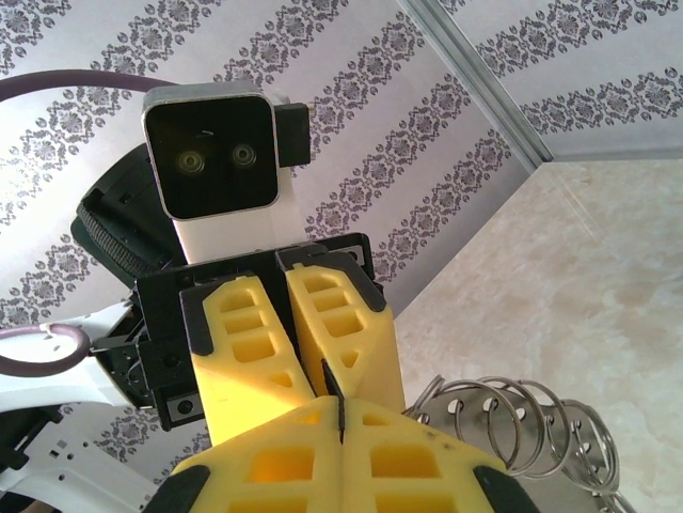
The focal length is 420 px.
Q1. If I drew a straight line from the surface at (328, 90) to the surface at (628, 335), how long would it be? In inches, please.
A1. 22.3 in

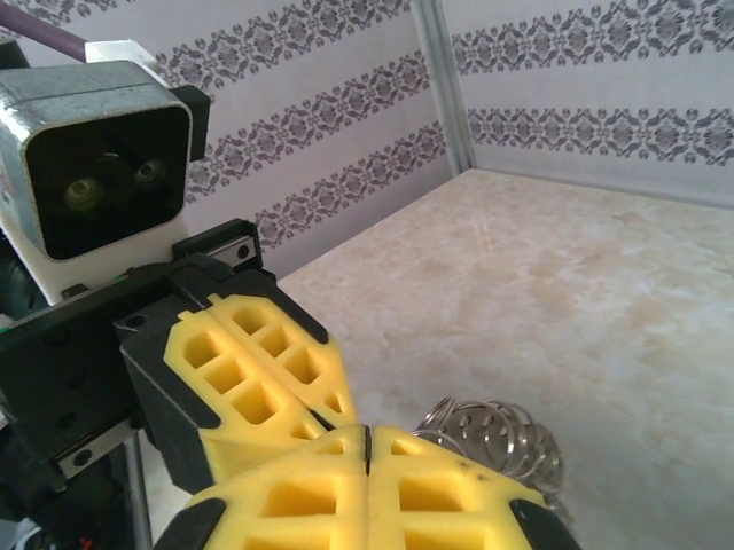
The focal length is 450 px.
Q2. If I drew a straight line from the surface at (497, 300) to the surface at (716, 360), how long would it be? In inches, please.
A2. 8.5 in

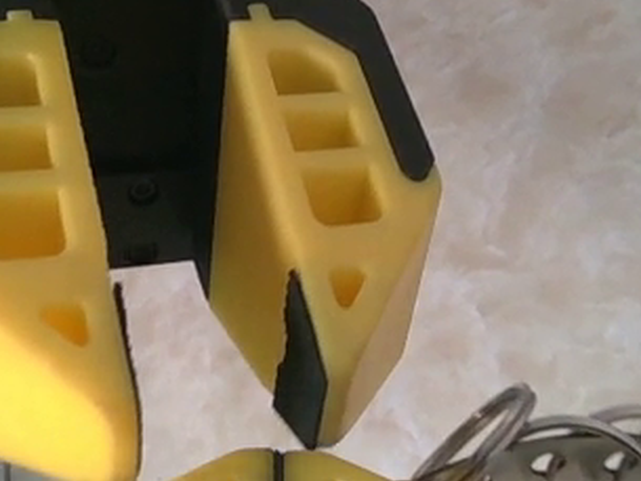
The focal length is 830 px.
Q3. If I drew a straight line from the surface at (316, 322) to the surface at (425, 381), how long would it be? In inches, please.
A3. 14.1 in

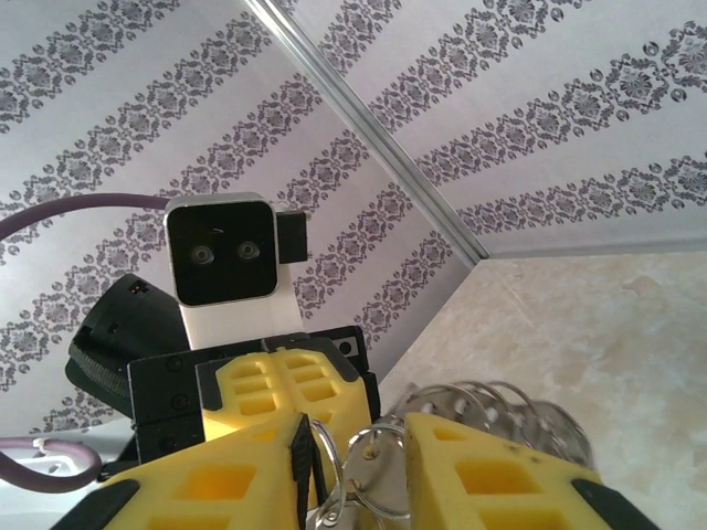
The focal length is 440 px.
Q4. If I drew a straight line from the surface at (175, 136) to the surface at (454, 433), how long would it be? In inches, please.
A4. 30.0 in

